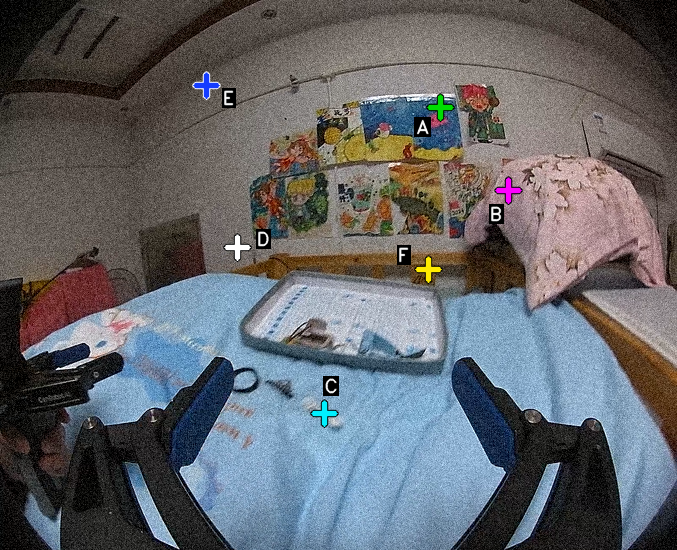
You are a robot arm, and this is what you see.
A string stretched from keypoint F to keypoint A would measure 829 millimetres.
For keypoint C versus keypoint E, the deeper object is keypoint E.
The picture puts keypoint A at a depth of 995 millimetres.
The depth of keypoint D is 1517 millimetres.
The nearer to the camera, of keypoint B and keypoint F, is keypoint B.
